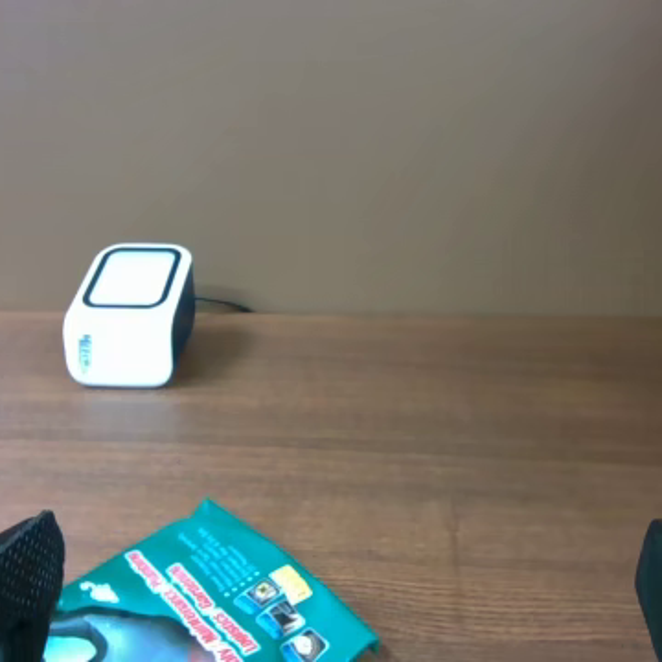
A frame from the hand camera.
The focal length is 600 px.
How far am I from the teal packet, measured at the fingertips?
221 mm, roughly.
